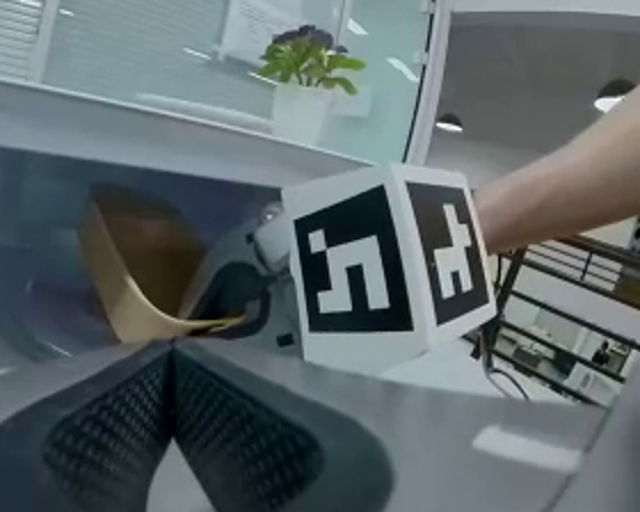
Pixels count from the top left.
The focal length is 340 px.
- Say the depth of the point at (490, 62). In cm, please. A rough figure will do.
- Approx. 255 cm
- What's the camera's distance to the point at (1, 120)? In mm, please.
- Approx. 97 mm
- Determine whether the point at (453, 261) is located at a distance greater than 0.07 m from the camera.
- Yes
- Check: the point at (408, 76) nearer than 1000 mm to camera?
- No
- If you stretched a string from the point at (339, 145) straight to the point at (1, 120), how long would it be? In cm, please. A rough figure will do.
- Approx. 173 cm
